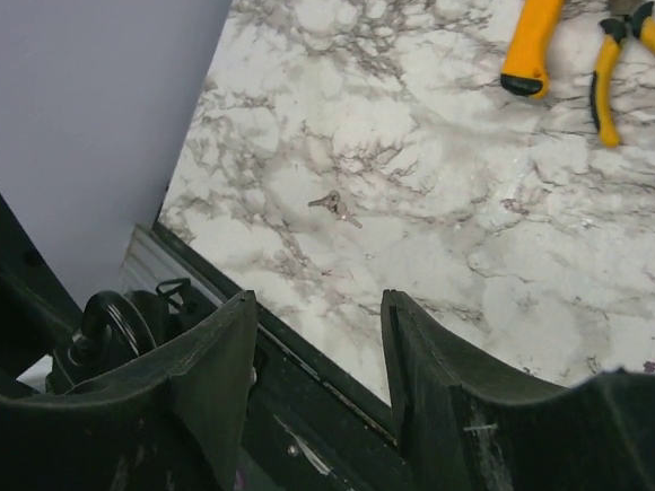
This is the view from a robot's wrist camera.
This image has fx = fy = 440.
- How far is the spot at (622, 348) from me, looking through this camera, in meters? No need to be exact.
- 0.29 m
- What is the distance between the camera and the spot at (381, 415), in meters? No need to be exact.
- 0.41 m
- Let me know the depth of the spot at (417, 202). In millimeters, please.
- 412 mm
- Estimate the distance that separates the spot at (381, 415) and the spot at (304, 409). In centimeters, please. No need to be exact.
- 10 cm
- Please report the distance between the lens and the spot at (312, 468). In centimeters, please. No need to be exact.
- 45 cm
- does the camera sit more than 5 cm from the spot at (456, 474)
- Yes
